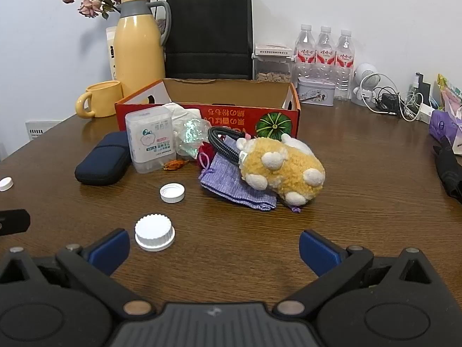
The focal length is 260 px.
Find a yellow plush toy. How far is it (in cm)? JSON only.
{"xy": [285, 165], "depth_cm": 27.2}
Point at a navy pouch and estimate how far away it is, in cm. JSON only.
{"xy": [108, 160], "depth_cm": 35.5}
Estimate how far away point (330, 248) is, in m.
0.102
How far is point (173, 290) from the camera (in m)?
0.205
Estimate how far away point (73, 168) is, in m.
0.392
